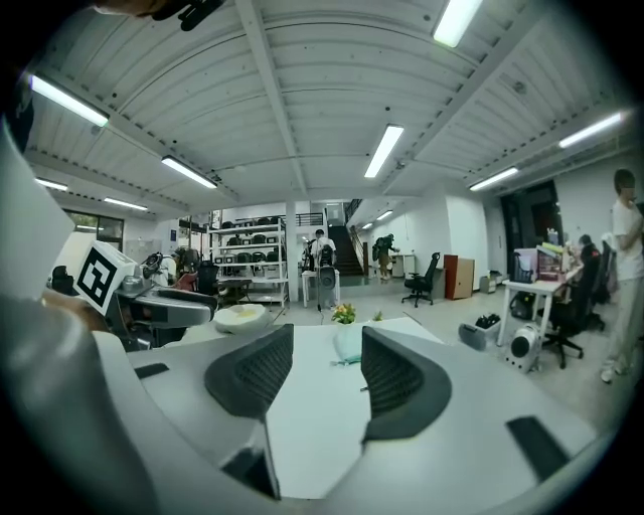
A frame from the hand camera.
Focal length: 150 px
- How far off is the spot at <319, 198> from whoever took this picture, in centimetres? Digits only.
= 380.0
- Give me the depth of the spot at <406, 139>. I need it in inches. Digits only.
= 72.7
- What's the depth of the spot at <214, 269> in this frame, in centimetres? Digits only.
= 307.4
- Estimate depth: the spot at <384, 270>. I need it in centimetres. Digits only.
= 437.3
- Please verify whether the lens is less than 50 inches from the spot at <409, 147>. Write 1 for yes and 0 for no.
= 0
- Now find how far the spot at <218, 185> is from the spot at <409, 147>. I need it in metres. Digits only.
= 3.912
